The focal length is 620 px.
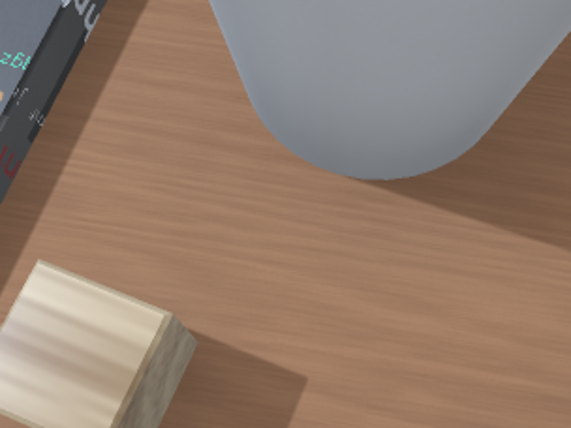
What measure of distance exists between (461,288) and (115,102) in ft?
0.294

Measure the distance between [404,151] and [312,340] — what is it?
4.3 cm

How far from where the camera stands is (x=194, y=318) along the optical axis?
0.428 feet

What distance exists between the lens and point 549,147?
0.143m

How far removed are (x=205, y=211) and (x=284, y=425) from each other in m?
0.050

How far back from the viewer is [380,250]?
0.442 feet

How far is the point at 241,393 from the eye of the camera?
0.124 meters

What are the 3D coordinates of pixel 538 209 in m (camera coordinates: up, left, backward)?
(0.001, -0.056, -0.137)

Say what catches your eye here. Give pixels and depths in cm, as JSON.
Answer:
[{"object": "block", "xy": [83, 365], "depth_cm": 10.2}]

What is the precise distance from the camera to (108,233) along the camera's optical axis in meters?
0.139

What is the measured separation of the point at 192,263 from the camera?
135mm

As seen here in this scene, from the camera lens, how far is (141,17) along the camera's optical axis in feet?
0.528

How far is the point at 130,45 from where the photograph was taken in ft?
0.518

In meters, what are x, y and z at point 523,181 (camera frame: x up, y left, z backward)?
(0.007, -0.053, -0.140)
